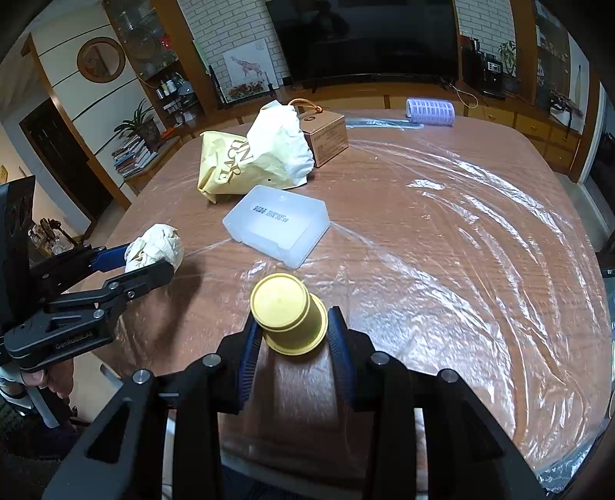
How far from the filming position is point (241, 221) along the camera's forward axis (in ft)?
0.654

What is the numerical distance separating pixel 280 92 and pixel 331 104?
50.8 centimetres

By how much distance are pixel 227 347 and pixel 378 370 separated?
56 millimetres

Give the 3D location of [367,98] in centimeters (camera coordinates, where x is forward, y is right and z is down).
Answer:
(123.4, 45.8, -104.6)

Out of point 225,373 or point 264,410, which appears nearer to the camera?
point 225,373

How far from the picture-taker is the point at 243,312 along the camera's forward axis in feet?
0.580

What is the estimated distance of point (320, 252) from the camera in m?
0.190

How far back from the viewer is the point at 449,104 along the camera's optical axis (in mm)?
239

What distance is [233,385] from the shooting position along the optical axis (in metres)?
0.066

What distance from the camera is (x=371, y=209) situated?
0.666ft

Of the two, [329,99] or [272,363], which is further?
[329,99]

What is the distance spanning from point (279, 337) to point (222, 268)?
0.407 ft

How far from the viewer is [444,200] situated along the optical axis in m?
0.187

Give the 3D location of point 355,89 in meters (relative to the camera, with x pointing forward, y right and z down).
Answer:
(1.251, 0.394, -1.141)

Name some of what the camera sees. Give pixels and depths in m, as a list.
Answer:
- brown cardboard box (327,135): 0.235 m
- purple roller (431,112): 0.250 m
- small yellow paper cup (288,312): 0.093 m
- plastic-covered wooden table (442,239): 0.166 m

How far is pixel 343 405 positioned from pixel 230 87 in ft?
6.879

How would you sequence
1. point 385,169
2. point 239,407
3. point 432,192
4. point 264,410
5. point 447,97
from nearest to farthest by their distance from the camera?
point 239,407 → point 264,410 → point 432,192 → point 385,169 → point 447,97

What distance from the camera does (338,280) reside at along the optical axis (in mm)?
172
